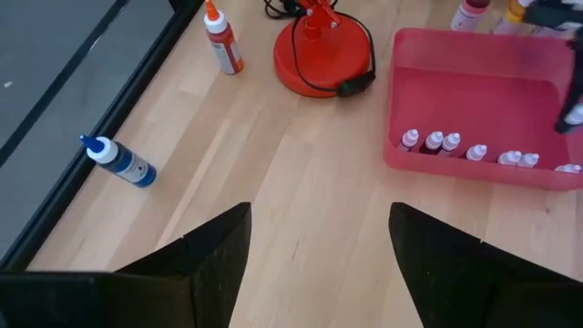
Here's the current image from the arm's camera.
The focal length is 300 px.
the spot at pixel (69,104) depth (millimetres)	1445
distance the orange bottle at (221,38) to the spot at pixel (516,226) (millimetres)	447
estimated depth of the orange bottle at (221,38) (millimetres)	400
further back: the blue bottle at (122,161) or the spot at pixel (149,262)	blue bottle at (122,161)
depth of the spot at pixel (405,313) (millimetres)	329
